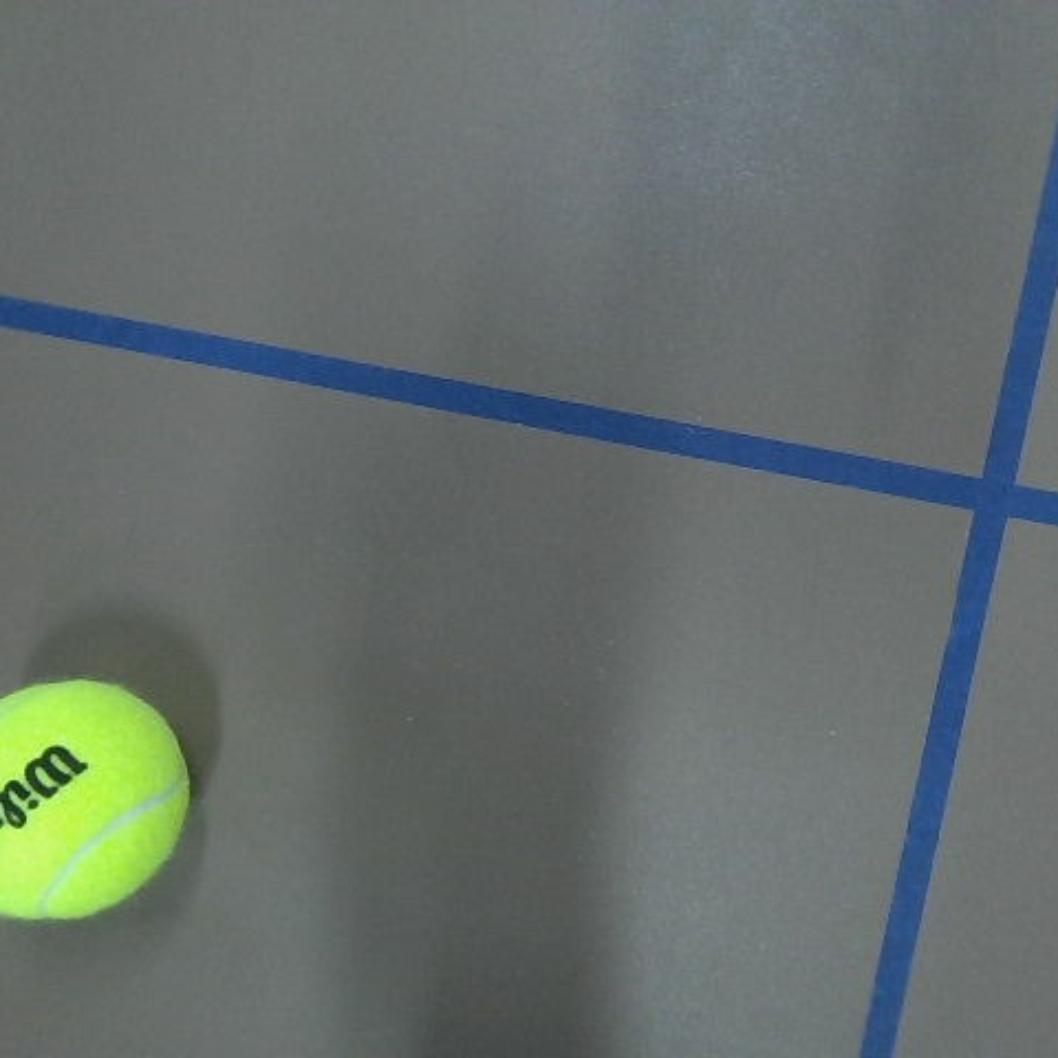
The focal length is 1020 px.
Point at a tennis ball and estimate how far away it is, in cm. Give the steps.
Location: (60, 794)
Edges: (59, 684), (59, 918)
Apparent size = 918 - 684 = 234 px
Real size ~ 6.5 cm
Distance from the camera = focal length * real size / apparent size = 1020 * 6.5 / 234 = 28.3 cm
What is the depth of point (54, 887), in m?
0.276
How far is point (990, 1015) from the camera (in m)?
0.319
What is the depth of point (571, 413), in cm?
32.4
